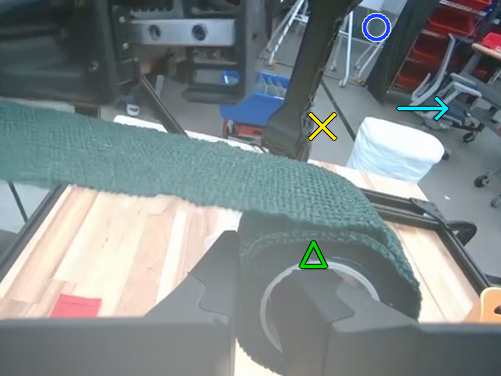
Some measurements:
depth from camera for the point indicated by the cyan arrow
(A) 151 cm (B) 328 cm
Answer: B
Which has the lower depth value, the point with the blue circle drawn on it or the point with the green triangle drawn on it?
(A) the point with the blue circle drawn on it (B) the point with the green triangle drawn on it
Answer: B
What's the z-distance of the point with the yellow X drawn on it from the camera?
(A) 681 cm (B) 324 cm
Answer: B
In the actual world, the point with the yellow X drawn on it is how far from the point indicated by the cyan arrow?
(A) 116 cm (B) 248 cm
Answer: A
